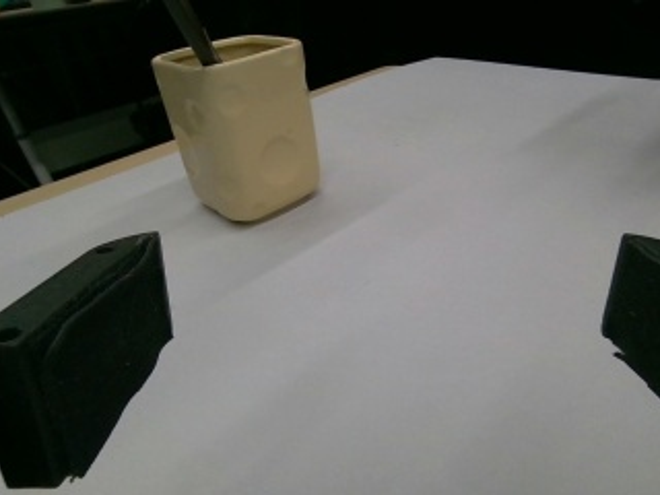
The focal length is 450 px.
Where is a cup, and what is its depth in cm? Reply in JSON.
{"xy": [238, 106], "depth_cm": 27.4}
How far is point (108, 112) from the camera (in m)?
1.550
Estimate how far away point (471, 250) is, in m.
0.278
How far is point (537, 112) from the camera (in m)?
0.472
